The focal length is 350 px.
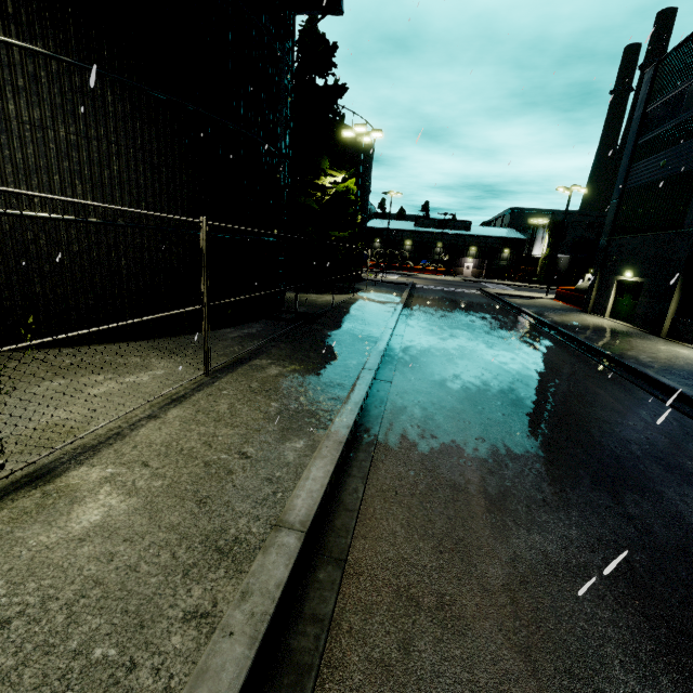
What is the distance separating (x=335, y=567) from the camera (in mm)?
3211

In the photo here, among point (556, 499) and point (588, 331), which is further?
point (588, 331)

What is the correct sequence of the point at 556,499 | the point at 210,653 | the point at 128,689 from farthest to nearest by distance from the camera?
the point at 556,499 > the point at 128,689 > the point at 210,653

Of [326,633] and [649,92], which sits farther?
[649,92]

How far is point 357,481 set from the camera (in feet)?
14.6

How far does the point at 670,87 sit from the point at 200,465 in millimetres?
29509

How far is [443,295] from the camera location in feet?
97.1

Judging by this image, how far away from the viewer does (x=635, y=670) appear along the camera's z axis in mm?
2654

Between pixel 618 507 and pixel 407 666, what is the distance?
3.67m

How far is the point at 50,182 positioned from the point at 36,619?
8294mm

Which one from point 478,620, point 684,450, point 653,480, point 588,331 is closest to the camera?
point 478,620

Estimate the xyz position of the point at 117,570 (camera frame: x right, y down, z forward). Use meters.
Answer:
(-2.10, 2.05, 3.18)

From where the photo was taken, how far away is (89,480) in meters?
4.05

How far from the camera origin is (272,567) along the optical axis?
2910mm

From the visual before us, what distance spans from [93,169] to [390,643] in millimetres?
10115

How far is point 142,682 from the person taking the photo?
2473mm

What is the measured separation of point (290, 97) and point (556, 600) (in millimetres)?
15451

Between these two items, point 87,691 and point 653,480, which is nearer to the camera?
point 87,691

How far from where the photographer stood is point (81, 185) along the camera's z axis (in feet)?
25.4

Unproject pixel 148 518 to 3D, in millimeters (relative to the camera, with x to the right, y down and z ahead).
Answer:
(-2130, 1850, 3734)

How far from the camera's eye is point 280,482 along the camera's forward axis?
468cm

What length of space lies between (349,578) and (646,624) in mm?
2614

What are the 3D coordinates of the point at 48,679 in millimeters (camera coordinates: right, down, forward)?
(-2080, 2322, 2416)
